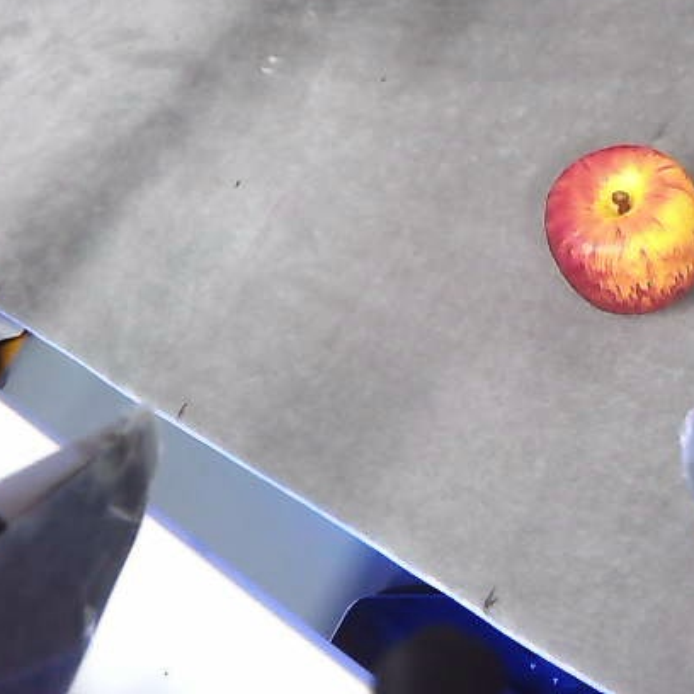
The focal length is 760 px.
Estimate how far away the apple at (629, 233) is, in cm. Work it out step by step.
True size ≈ 7.8 cm
Edge pixels: (596, 149), (660, 309)
Size in the image = sqrt((660 - 596)^2 + (309 - 149)^2) = 172 px
Distance = focal length * true size / size in the image = 760 * 7.8 / 172 = 34.5 cm
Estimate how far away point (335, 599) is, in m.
1.14
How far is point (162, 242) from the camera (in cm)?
52.8
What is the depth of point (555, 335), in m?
0.39
